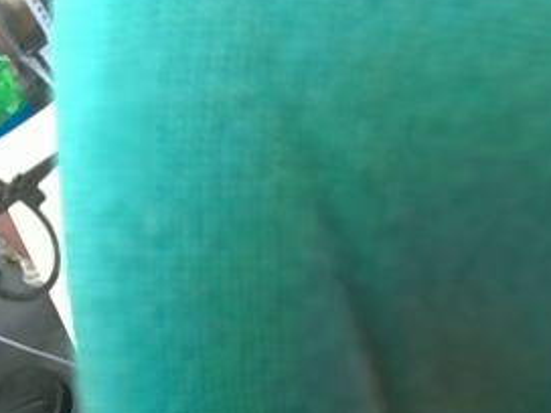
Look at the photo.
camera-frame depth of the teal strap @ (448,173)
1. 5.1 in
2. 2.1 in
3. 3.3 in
2

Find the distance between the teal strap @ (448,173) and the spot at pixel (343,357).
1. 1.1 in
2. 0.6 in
2

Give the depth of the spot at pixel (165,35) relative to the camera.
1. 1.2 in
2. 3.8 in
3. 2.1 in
3

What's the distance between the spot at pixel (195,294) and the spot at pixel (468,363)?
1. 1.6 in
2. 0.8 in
2

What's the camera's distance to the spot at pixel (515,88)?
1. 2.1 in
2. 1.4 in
1

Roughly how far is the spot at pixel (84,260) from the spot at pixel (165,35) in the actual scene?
0.6 in

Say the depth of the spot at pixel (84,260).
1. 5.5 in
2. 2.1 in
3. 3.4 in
2

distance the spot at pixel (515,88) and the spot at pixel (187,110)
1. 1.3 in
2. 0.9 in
2

